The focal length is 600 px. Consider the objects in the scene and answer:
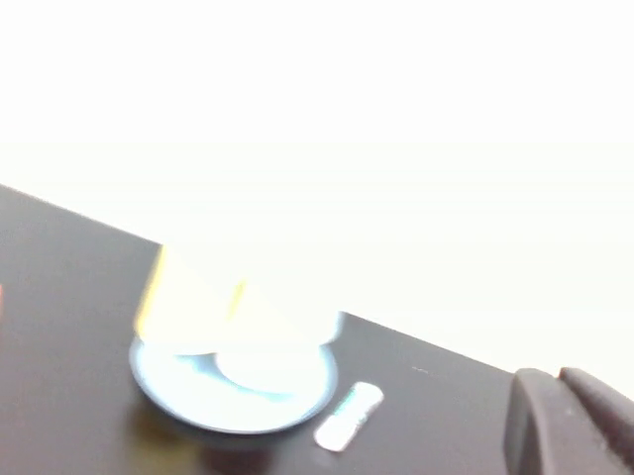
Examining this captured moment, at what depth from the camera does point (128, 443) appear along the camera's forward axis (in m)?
0.490

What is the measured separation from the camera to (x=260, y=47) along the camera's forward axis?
0.621 m

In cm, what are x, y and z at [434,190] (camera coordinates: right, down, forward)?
(13.4, -5.8, 64.2)

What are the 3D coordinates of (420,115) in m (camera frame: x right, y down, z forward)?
(0.113, -0.132, 0.611)

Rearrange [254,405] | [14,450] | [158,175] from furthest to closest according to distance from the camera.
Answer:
[158,175] > [254,405] > [14,450]

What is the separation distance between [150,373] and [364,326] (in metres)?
0.268

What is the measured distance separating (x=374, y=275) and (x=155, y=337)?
0.287 m

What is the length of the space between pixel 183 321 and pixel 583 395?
44.1cm

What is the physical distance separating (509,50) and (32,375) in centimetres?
52.2

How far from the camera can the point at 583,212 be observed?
61.5 cm

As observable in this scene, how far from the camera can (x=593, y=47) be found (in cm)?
54.7

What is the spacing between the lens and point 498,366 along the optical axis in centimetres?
72.1

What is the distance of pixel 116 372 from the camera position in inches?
21.81

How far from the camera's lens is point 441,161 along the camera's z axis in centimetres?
62.7

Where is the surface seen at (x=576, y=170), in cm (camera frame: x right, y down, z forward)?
(26.5, -7.3, 59.9)

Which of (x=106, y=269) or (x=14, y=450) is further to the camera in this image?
(x=106, y=269)

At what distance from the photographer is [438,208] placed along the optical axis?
65.0 centimetres

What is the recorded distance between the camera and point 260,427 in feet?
1.763

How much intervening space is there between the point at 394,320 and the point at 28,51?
0.529 m

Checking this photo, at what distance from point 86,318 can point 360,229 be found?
12.06 inches

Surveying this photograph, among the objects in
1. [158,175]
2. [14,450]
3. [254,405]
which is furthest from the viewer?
[158,175]

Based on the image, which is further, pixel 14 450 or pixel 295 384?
pixel 295 384

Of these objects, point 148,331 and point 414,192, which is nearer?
point 148,331
